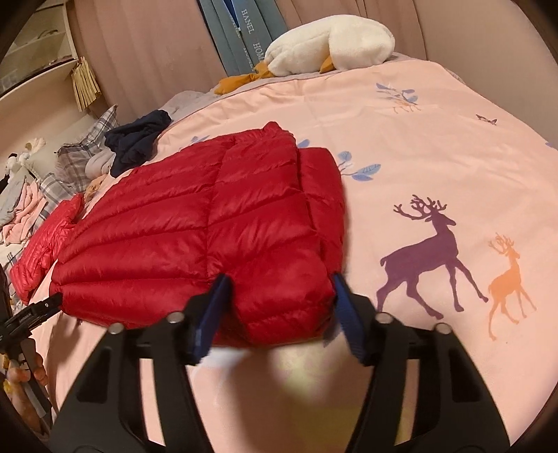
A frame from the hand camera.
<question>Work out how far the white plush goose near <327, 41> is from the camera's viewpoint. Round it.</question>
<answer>19 in</answer>
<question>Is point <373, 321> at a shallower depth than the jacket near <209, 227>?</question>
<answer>Yes</answer>
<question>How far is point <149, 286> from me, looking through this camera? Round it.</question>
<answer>5 in</answer>
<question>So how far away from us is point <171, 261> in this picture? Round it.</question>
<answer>5 in</answer>
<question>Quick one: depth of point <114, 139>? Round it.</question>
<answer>25 in</answer>
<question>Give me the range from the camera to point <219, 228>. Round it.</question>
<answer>5 in</answer>
